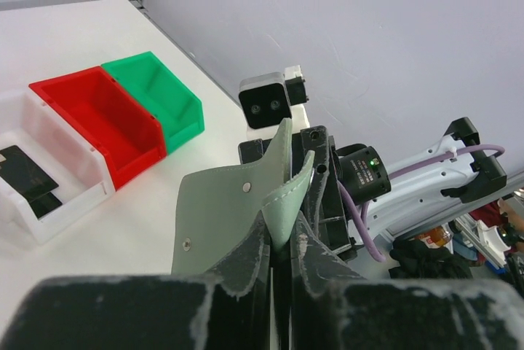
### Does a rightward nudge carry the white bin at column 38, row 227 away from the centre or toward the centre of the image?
toward the centre

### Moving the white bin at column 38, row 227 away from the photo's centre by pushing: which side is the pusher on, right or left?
right

